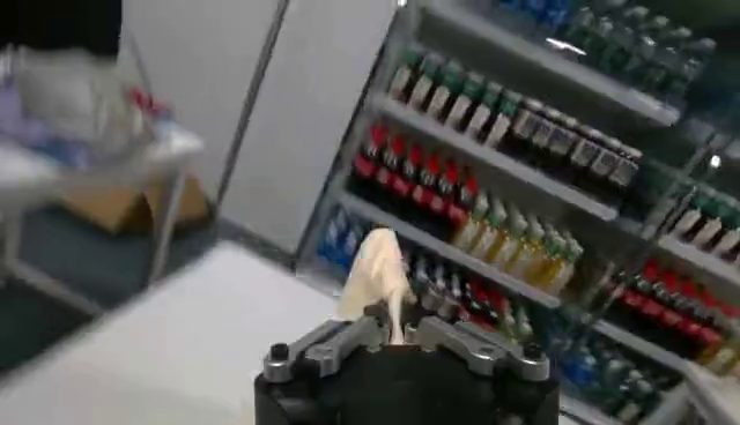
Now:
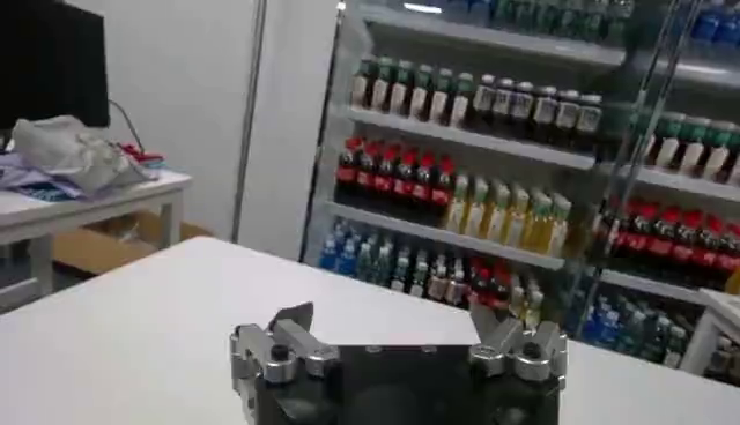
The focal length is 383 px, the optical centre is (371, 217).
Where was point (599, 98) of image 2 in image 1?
[639, 154]
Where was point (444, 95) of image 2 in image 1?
[487, 111]
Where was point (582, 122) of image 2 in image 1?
[616, 174]
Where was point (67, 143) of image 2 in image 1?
[80, 100]
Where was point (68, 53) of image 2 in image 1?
out of view
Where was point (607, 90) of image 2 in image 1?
[648, 145]
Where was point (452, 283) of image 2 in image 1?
[447, 299]
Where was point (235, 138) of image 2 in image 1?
[243, 87]
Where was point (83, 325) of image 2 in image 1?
[119, 392]
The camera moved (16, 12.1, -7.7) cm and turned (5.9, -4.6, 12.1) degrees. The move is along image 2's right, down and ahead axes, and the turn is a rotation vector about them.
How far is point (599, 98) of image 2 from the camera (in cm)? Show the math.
Match in image 1: (639, 154)
Lens distortion: small
With the camera's turn undone = (639, 154) rotated by (-5.9, 4.6, -12.1) degrees = (665, 131)
Disparity in x = 665 - 599 = 66 px
Pixels from centre = 665 - 371 = 294 px
Depth = (focal length × move right - pixels from centre × move ahead) / disparity = (383 × 16 - 294 × (-7.7)) / 66 = (6128 - (-2263.8)) / 66 = 8391.8 / 66 = 127.1 cm
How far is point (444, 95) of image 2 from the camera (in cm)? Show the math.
Match in image 1: (487, 111)
Lens distortion: small
With the camera's turn undone = (487, 111) rotated by (-5.9, 4.6, -12.1) degrees = (497, 125)
Disparity in x = 497 - 444 = 53 px
Pixels from centre = 497 - 371 = 126 px
Depth = (focal length × move right - pixels from centre × move ahead) / disparity = (383 × 16 - 126 × (-7.7)) / 53 = (6128 - (-970.2)) / 53 = 7098.2 / 53 = 133.9 cm
